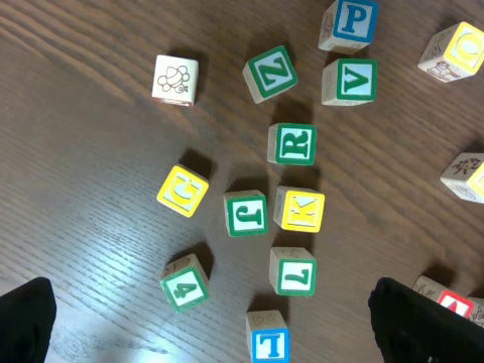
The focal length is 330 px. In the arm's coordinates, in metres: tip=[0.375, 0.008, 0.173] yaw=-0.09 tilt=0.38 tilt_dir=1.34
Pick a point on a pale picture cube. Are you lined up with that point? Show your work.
Pale picture cube: at (174, 70)
Going straight down, the gripper lands at: (197, 210)
Gap right in the image: about -0.017 m
Gap up in the image: about 0.102 m
Image right, in the arm's axes = (cos(yaw), sin(yaw)) = (cos(-0.09), sin(-0.09)) = (0.996, -0.090)
Image up, in the arm's axes = (-sin(yaw), cos(yaw)) = (0.090, 0.996)
Move = gap right * image right + gap up * image up = -0.017 * (0.996, -0.090) + 0.102 * (0.090, 0.996) = (-0.008, 0.103) m
New position = tip + move = (0.375, 0.008) + (-0.008, 0.103) = (0.367, 0.111) m
Distance to move = sqrt((-0.008)^2 + 0.103^2) = 0.103 m
Lined up (within 0.02 m)? 0.103 >= 0.02, so no
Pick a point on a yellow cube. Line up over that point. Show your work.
Yellow cube: at (184, 190)
Going straight down, the gripper lands at: (197, 210)
Gap right in the image: about -0.010 m
Gap up in the image: about 0.015 m
Image right, in the arm's axes = (cos(yaw), sin(yaw)) = (cos(-0.09), sin(-0.09)) = (0.996, -0.090)
Image up, in the arm's axes = (-sin(yaw), cos(yaw)) = (0.090, 0.996)
Move = gap right * image right + gap up * image up = -0.010 * (0.996, -0.090) + 0.015 * (0.090, 0.996) = (-0.009, 0.016) m
New position = tip + move = (0.375, 0.008) + (-0.009, 0.016) = (0.366, 0.024) m
Distance to move = sqrt((-0.009)^2 + 0.016^2) = 0.018 m
Already lined up (within 0.02 m)? 0.018 < 0.02, so yes
